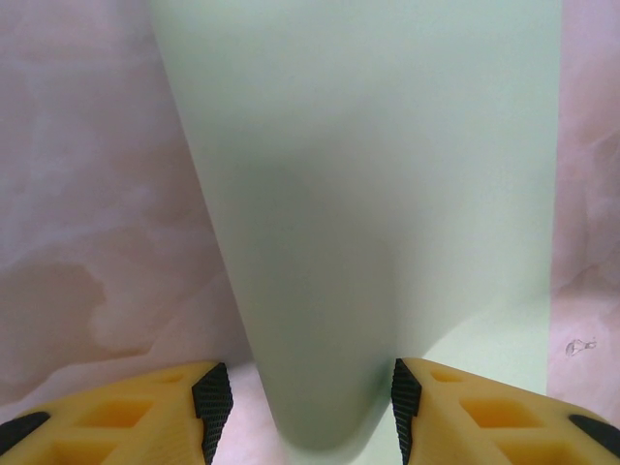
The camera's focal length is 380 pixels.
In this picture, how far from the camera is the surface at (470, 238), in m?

Approximately 0.100 m.

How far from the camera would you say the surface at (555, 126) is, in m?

Roughly 0.099 m from the viewpoint.

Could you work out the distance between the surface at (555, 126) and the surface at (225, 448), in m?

About 0.120 m, straight-line.

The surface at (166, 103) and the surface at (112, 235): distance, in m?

approx 0.028 m

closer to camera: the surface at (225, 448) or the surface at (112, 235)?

The surface at (112, 235) is nearer the lens.

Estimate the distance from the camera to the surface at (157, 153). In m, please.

I'd say 0.072 m.

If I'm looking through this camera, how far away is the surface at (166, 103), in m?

I'd say 0.070 m.

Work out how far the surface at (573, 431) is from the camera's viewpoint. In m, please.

I'd estimate 0.059 m.

